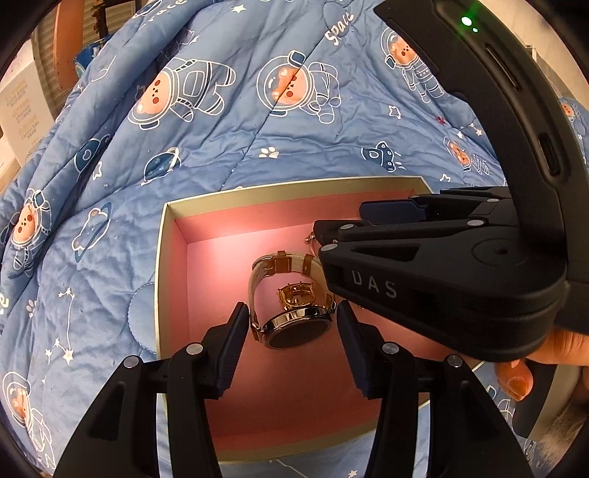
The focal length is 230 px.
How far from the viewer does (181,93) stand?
0.16 meters

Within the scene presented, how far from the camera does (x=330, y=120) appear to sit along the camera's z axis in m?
0.23

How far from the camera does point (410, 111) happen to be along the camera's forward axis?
10.61 inches

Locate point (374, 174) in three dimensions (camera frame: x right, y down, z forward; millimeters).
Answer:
(87, -79, 226)

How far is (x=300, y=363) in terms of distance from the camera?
130 millimetres

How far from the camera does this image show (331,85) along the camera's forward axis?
0.22 m

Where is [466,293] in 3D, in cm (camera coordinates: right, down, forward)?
(3.6, 0.9, 3.6)

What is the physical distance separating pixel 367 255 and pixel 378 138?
9.95 inches

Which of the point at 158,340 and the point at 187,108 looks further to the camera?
the point at 187,108

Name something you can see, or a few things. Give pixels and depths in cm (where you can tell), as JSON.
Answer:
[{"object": "pink-lined box", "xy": [173, 257], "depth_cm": 13.0}, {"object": "gold ring", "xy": [295, 293]}, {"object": "watch", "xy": [294, 327], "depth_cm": 10.3}]

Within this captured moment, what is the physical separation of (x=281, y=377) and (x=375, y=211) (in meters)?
0.13

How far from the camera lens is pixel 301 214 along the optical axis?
17.2cm

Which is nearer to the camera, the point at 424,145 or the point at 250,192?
the point at 250,192

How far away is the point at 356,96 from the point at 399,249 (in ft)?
0.88

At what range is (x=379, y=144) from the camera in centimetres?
25.4

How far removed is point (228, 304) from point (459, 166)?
14.29 inches

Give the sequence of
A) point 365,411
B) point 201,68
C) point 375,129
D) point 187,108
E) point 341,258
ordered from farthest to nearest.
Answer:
point 375,129 → point 187,108 → point 201,68 → point 365,411 → point 341,258

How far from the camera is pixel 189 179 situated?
0.660 feet
